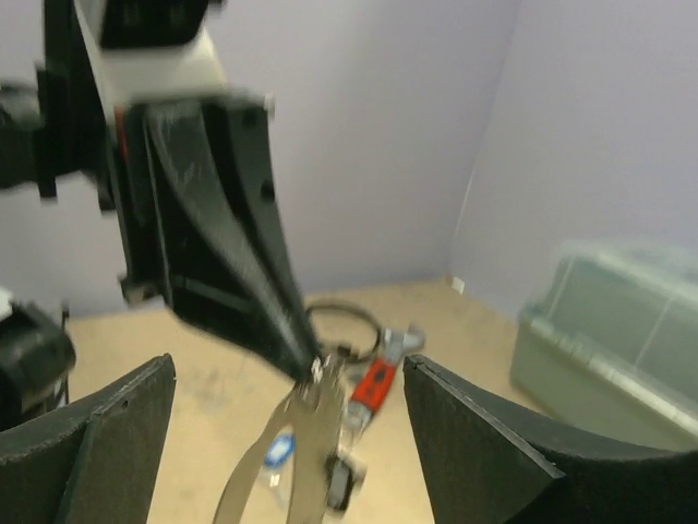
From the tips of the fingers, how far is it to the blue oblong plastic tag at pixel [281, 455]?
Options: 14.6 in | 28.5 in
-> 14.6 in
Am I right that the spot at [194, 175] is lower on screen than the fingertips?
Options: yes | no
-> no
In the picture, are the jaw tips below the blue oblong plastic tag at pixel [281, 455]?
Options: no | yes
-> no
